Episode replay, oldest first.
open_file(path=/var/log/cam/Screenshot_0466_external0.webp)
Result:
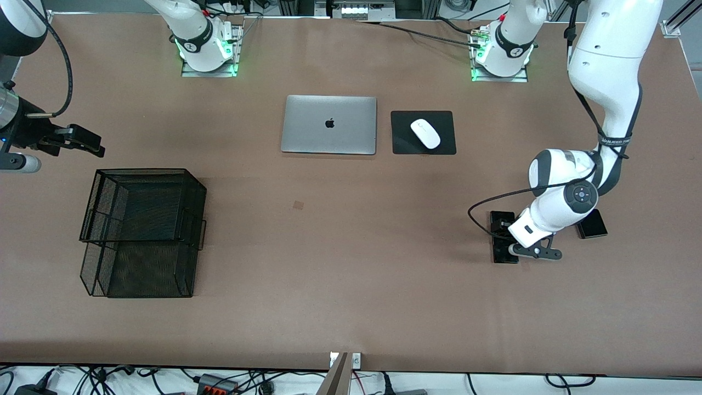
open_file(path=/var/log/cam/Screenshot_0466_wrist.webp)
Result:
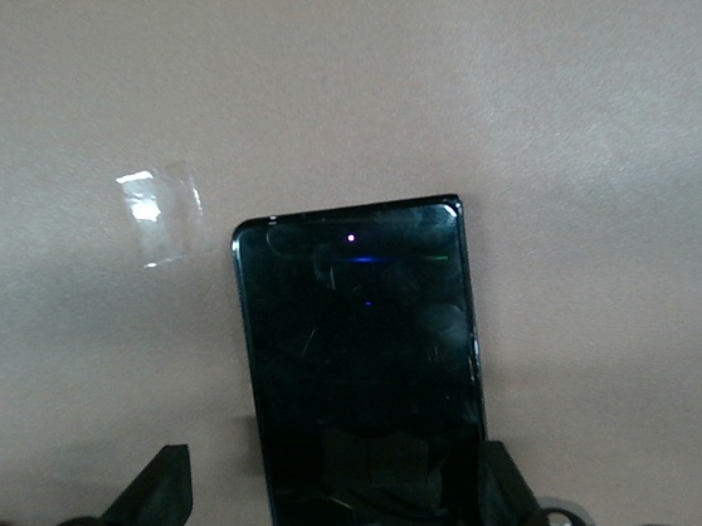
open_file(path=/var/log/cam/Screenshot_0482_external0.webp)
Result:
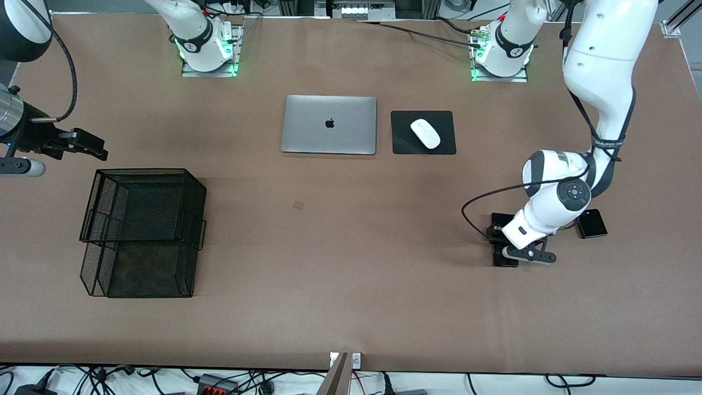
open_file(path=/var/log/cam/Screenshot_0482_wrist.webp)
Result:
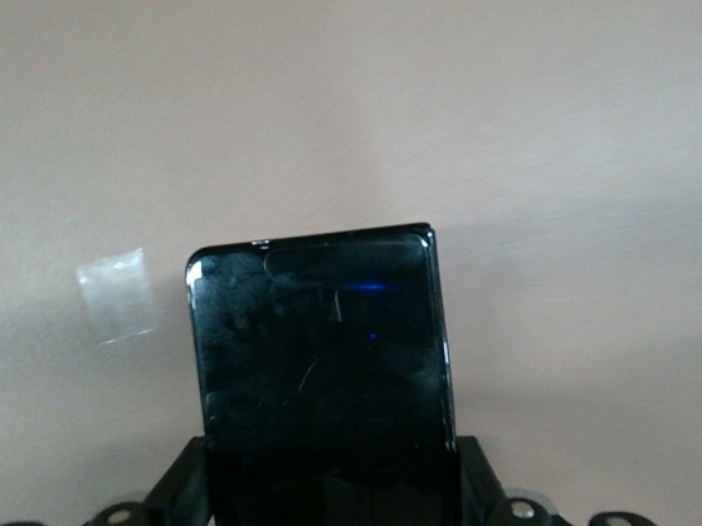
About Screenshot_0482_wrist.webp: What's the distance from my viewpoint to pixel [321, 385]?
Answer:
134 mm.
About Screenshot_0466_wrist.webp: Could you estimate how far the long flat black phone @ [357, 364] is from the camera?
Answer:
147 mm.
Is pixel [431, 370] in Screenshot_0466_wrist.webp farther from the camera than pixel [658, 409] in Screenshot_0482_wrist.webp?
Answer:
Nope.
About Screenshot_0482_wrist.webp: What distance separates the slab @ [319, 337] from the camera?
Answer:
133 mm.
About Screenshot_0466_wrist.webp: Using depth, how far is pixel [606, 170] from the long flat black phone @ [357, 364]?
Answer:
99 mm.
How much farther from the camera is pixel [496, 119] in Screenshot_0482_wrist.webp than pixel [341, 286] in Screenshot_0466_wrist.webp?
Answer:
27 mm.
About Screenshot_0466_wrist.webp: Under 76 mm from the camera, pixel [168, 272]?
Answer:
Nope.
